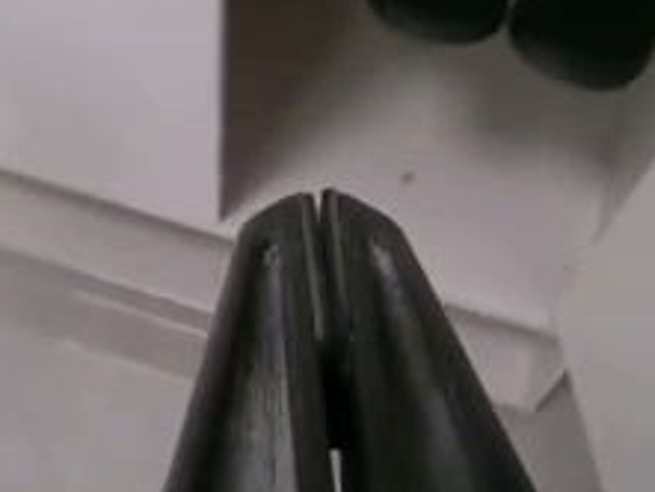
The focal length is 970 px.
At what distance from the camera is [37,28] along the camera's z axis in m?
0.60

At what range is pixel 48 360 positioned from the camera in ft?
2.83

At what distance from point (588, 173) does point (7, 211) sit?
519mm

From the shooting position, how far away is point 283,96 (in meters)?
0.81

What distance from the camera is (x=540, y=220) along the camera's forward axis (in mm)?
785

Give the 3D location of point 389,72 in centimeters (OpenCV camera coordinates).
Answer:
(5.1, -14.7, 83.5)

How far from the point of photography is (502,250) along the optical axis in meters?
0.77

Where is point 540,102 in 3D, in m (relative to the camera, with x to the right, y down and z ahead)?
(0.176, -0.120, 0.832)

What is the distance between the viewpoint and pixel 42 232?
34.93 inches

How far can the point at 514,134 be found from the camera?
819 mm

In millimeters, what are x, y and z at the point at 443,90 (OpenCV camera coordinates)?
(95, -131, 832)

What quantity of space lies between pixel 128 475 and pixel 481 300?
0.34 m

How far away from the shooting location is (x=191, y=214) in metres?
0.75

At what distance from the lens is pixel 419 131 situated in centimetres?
81.3
